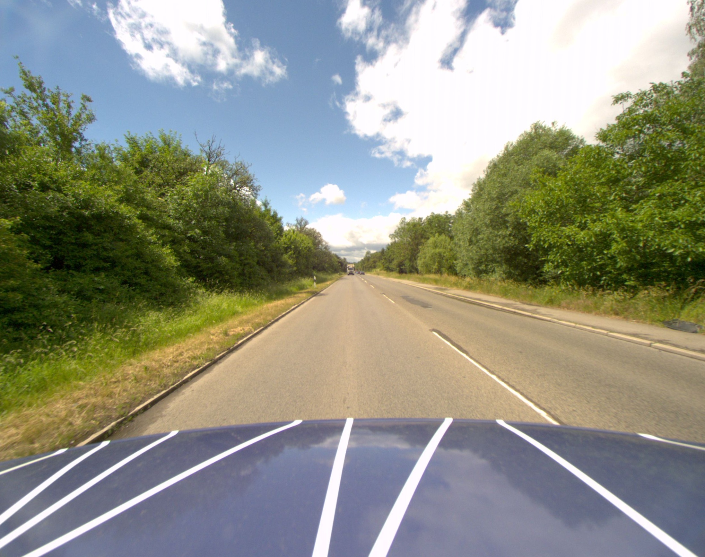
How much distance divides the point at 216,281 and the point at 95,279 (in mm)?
6467

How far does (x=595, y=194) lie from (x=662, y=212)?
194 cm

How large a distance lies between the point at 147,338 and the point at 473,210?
21969 millimetres

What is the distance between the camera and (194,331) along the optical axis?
27.2ft

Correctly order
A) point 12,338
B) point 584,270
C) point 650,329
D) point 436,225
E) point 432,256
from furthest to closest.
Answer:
point 436,225 → point 432,256 → point 584,270 → point 650,329 → point 12,338

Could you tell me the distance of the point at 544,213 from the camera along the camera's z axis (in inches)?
534

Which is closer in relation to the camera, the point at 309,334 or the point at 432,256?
the point at 309,334

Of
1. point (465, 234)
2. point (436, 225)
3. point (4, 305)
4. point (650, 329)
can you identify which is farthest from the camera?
point (436, 225)

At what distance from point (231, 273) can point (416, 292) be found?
1256cm

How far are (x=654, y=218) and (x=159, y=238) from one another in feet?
61.0

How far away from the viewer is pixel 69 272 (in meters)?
9.53

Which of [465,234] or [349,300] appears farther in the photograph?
[465,234]

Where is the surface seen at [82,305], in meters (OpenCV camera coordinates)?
(-7.23, 0.73, 7.80)

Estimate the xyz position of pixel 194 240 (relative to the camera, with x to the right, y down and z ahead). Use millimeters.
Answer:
(-8936, -2127, 16355)

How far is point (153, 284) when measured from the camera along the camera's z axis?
34.6 feet

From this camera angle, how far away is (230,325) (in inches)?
363

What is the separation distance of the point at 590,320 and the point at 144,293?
15056 mm

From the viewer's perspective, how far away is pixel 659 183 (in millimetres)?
11848

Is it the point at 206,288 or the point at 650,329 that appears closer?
the point at 650,329

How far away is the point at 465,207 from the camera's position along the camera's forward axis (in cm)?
2518

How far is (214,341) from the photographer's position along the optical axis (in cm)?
647

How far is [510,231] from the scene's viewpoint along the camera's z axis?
1694 cm

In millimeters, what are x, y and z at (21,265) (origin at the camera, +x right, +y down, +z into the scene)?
(-7220, -295, 6310)
